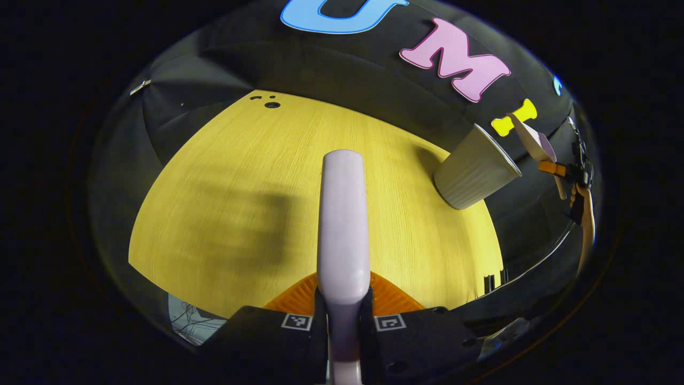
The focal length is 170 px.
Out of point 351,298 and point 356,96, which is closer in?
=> point 351,298
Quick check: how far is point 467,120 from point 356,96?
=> 44.1 cm
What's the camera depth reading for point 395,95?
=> 47.8 cm
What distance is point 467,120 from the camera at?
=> 46.2 cm
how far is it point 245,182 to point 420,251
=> 40.6 cm
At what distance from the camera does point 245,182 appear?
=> 29.9 cm
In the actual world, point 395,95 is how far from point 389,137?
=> 18.0 cm
